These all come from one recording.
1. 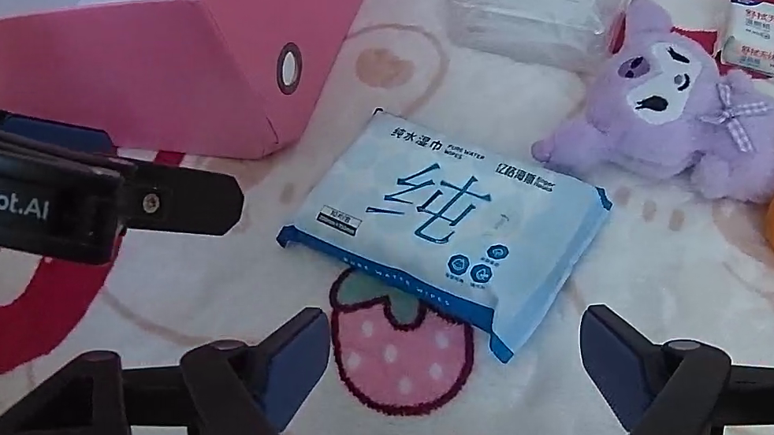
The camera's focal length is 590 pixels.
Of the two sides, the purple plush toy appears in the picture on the right.
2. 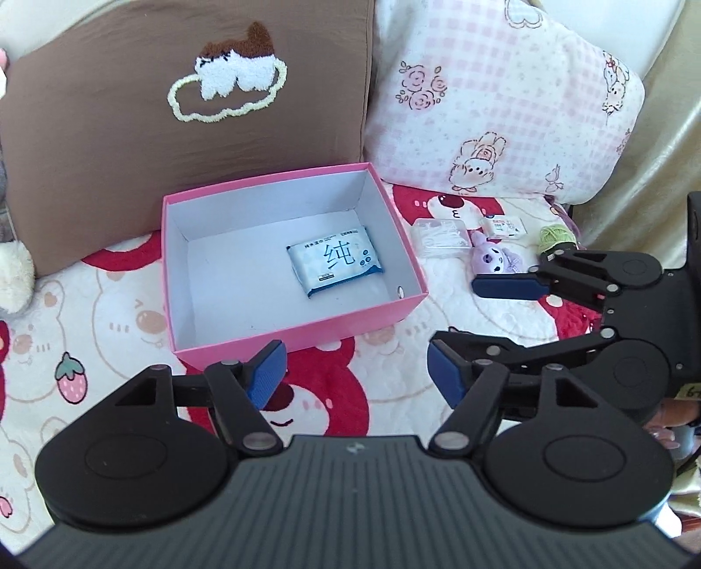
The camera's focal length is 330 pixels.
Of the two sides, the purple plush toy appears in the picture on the right.
